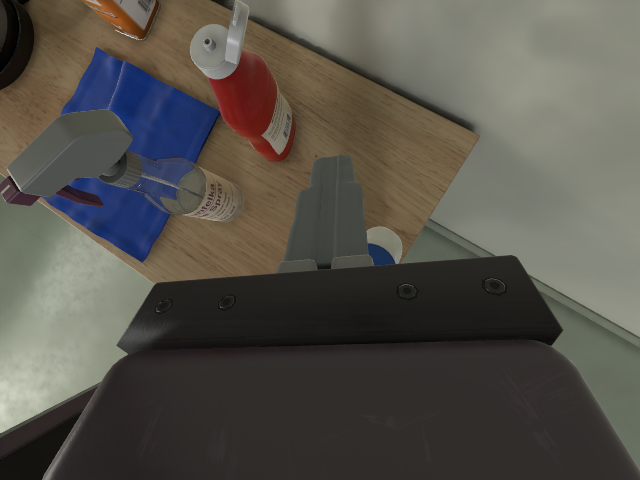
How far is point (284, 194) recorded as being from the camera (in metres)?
0.423

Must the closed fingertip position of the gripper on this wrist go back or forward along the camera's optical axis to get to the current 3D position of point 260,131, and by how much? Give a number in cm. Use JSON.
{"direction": "forward", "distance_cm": 16.9}

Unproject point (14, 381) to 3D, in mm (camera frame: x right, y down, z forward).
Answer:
(-1643, 761, 1477)

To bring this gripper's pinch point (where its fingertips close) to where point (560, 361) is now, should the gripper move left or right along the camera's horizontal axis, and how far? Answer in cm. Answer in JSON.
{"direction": "right", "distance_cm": 3.1}

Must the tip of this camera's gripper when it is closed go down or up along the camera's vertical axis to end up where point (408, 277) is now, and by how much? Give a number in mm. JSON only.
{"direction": "down", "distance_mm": 42}

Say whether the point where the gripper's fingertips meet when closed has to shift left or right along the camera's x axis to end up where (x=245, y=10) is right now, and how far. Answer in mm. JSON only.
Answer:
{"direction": "left", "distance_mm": 62}

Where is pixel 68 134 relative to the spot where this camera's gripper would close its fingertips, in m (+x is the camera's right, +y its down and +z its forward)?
(-0.181, -0.040, 0.039)

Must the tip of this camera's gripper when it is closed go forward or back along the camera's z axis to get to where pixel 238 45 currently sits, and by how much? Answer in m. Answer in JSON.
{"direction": "forward", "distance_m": 0.052}

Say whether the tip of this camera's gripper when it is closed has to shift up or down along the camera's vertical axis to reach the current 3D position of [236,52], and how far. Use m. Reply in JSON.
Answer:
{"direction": "up", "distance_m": 0.107}

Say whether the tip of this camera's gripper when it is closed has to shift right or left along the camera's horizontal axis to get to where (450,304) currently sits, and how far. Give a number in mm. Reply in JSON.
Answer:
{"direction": "right", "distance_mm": 18}

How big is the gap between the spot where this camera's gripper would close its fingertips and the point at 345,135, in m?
0.290

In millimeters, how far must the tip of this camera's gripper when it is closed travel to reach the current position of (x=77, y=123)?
189

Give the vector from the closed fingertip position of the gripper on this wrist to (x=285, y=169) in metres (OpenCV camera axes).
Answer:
(-0.062, -0.076, 0.274)

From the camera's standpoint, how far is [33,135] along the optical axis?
19.60 inches

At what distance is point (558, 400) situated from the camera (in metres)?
0.041

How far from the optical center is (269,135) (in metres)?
0.342

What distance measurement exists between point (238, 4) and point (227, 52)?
3.0 centimetres

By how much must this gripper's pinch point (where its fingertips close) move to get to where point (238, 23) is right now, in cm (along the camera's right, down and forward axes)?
(-6.6, -12.0, 4.4)
